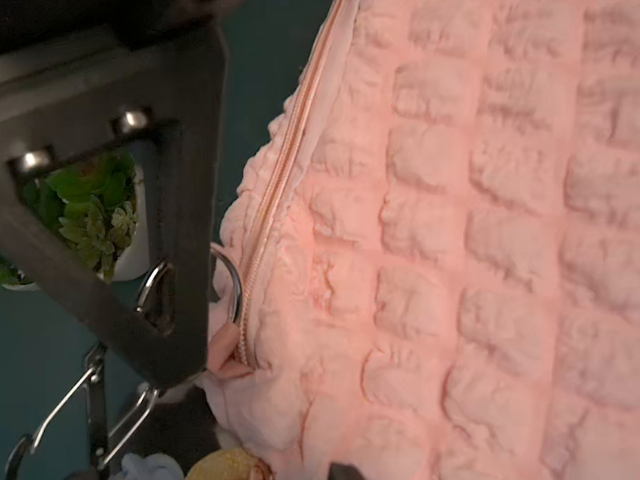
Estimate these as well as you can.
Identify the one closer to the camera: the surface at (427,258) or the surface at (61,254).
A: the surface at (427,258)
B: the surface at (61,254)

B: the surface at (61,254)

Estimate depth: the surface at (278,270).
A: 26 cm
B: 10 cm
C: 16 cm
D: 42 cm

C: 16 cm

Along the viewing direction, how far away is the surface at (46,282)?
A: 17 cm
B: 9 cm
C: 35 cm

B: 9 cm

